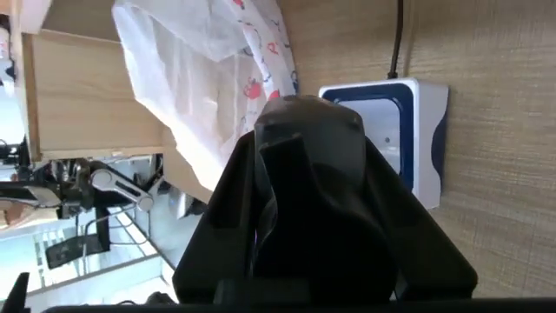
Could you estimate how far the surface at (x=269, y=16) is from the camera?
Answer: about 36.2 centimetres
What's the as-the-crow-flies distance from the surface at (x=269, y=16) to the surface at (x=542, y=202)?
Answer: about 33.1 centimetres
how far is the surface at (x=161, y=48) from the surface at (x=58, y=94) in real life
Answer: about 35.0 centimetres
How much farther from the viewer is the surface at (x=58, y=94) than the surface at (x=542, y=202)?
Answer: about 39.1 centimetres
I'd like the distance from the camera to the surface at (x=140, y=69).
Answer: about 38.7 centimetres
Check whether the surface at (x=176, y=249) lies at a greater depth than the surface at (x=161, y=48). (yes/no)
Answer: yes
